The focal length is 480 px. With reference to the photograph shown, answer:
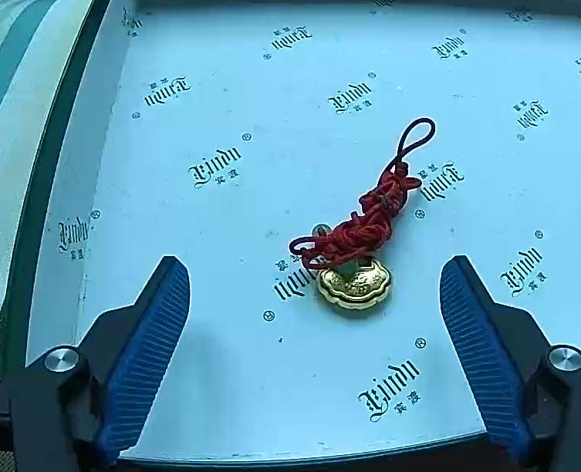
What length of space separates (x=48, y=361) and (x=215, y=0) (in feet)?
0.61

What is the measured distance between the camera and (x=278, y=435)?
12.1cm

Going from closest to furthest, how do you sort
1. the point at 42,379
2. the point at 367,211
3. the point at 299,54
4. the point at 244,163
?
the point at 42,379, the point at 367,211, the point at 244,163, the point at 299,54

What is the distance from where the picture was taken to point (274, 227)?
0.494 ft

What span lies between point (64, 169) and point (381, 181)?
0.10 metres

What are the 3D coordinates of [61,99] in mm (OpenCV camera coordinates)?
(-73, -40, 132)

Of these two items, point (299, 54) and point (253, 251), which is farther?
point (299, 54)

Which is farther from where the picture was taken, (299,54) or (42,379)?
(299,54)

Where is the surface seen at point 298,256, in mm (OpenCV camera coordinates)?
(2, 6, 140)

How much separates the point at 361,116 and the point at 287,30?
0.06 m

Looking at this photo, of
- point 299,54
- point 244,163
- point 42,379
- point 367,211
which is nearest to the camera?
point 42,379

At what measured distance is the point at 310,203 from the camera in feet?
0.51

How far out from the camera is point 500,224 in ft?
0.50

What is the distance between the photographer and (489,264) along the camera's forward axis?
0.479 feet

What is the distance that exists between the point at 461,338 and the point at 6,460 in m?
0.13

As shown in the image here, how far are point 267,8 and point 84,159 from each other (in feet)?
0.38

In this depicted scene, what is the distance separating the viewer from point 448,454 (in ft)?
0.39

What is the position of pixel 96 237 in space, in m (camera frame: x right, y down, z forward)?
(-0.063, 0.002, 0.147)

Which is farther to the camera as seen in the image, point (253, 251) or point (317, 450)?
point (253, 251)

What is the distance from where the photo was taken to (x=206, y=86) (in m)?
0.18

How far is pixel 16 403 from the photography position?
0.227ft

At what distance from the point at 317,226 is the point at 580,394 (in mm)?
94

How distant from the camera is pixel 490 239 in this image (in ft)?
0.49
